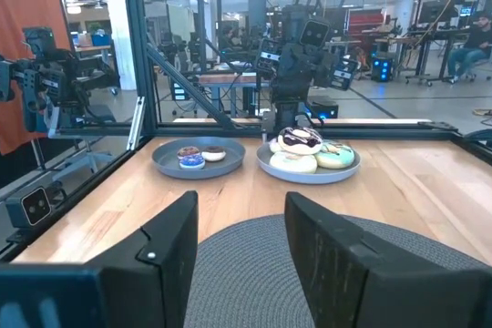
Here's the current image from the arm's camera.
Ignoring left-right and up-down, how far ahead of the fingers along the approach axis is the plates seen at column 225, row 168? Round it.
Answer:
Still 41 centimeters.
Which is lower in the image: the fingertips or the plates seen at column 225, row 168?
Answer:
The fingertips are lower in the image.
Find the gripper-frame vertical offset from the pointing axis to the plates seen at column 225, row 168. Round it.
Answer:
Move 14 centimeters down.
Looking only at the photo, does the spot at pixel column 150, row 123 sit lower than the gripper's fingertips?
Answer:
No.
